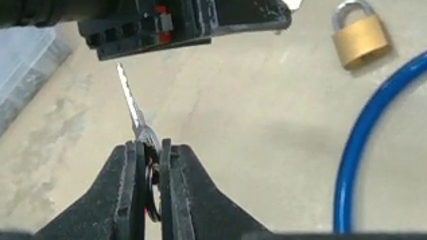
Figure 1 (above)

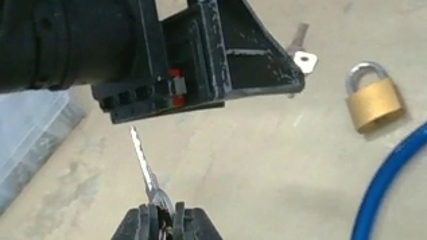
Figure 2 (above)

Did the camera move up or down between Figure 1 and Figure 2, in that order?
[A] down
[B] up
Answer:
[B]
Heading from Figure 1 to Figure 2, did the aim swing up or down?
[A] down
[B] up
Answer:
[B]
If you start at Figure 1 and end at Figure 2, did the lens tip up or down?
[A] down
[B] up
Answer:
[B]
